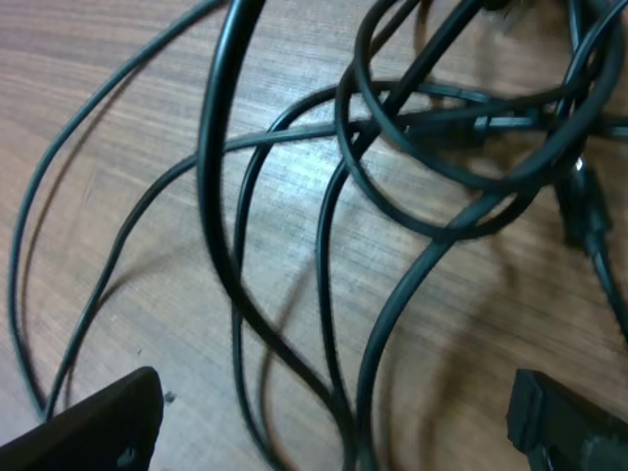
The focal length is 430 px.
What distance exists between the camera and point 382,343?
11.8 cm

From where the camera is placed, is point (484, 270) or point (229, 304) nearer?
point (484, 270)

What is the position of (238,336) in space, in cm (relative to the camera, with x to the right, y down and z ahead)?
(-2.6, 3.5, 14.7)

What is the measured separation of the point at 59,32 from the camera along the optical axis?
0.237 m

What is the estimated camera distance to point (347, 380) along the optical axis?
5.02 inches

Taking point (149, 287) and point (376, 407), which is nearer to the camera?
point (376, 407)

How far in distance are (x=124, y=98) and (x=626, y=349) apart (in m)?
0.212

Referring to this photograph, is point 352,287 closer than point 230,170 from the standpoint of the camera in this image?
Yes

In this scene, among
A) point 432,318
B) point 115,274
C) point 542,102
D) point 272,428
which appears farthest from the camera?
point 115,274

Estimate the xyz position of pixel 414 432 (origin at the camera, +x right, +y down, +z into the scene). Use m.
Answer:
(0.028, 0.055, 0.116)

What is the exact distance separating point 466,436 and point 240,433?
7.5 cm

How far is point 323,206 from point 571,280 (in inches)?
2.87

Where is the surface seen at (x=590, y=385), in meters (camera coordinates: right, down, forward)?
(0.066, 0.036, 0.096)

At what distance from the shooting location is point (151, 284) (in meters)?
0.175

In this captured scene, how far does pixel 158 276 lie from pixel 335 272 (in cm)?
7.9

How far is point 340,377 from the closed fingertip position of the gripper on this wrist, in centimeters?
3.4

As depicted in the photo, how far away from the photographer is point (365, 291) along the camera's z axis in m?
0.128

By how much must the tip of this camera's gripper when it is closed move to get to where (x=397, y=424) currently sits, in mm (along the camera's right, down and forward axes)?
(17, 19, 23)

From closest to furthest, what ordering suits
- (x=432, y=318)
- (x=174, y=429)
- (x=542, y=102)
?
(x=542, y=102)
(x=432, y=318)
(x=174, y=429)

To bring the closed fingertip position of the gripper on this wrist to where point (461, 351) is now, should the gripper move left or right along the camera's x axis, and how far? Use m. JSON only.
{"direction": "right", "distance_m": 0.034}

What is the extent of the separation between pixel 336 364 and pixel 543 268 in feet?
0.212

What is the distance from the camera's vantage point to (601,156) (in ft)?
0.334

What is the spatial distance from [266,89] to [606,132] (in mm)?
112

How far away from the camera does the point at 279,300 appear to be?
0.470 feet

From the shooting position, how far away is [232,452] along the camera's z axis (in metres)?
0.144

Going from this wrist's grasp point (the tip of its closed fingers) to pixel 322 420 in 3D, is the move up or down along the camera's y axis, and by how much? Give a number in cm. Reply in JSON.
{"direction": "down", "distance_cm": 2.2}

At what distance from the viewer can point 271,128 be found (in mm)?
150
